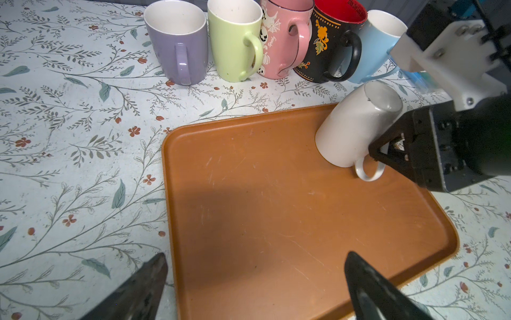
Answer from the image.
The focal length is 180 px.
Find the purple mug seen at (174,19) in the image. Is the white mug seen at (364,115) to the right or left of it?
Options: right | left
right
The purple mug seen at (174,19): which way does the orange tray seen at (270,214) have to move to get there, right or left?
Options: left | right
left
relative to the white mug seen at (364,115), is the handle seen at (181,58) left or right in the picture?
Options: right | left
left
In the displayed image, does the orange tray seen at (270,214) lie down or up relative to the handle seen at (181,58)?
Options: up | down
down
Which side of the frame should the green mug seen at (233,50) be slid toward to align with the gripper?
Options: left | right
right
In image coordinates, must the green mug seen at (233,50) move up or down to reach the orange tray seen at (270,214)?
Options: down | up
down
